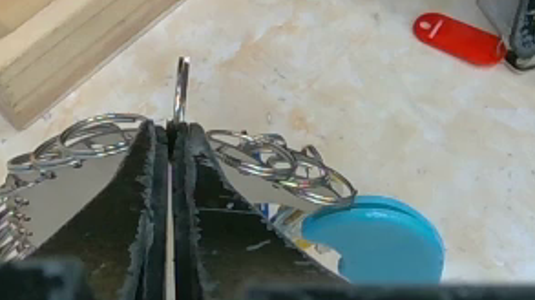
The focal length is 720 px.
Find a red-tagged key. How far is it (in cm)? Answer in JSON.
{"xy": [479, 48], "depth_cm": 37.3}
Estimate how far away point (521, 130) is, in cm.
34.5
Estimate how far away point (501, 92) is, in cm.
35.9
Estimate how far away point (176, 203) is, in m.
0.105
